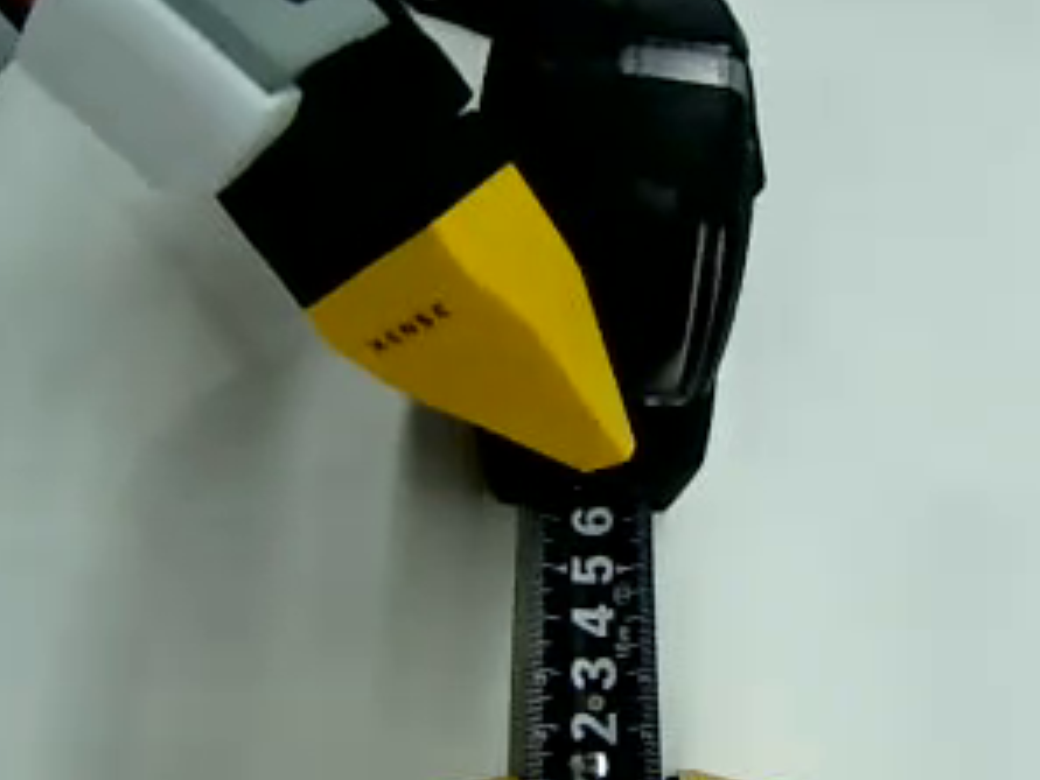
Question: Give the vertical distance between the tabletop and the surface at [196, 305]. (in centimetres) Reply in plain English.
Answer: It's 0.0 centimeters up.

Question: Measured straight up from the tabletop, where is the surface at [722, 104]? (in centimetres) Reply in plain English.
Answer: It's 8.1 centimeters up.

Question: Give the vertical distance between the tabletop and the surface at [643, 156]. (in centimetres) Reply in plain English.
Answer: It's 7.6 centimeters up.

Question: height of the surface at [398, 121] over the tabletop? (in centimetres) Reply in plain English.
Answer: It's 9.4 centimeters up.

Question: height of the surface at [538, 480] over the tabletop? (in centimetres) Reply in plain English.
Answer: It's 1.7 centimeters up.

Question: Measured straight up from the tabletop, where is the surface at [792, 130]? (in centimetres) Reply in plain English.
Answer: It's 0.0 centimeters up.

